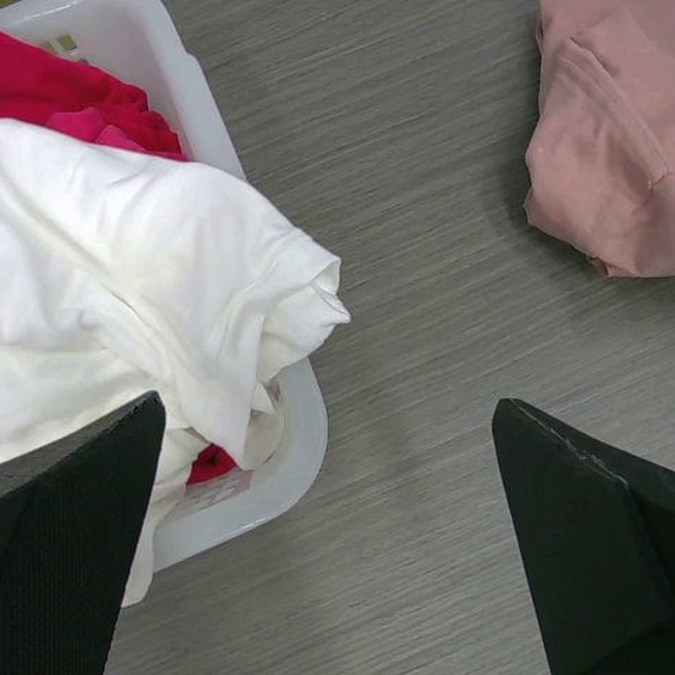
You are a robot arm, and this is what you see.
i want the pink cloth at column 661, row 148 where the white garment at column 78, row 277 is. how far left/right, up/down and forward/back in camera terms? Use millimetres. left by 259 millimetres, down by 71 millimetres, back by 58 millimetres
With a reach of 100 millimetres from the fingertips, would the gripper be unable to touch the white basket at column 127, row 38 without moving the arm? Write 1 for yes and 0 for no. 1
